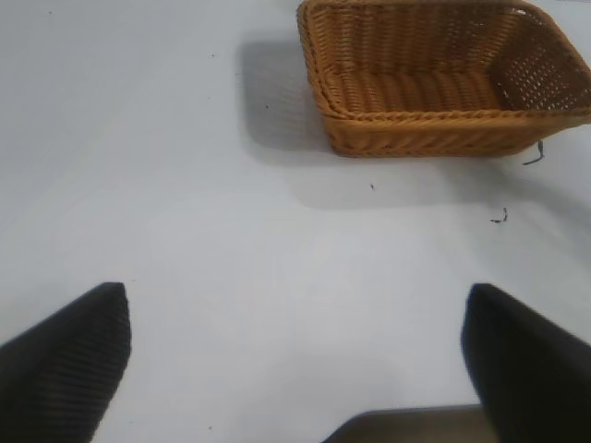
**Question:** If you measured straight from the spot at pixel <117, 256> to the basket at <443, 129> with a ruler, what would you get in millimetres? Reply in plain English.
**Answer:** They're about 274 mm apart.

